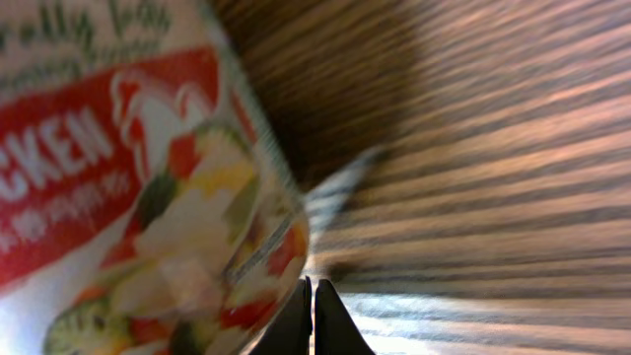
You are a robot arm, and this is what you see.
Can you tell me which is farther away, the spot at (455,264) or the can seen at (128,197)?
the spot at (455,264)
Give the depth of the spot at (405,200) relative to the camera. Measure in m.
about 0.07 m
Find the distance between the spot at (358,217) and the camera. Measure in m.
about 0.08 m
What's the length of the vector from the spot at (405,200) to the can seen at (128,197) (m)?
about 0.06 m
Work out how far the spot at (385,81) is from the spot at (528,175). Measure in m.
about 0.03 m
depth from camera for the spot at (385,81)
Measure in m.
about 0.06 m
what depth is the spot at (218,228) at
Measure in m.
about 0.06 m
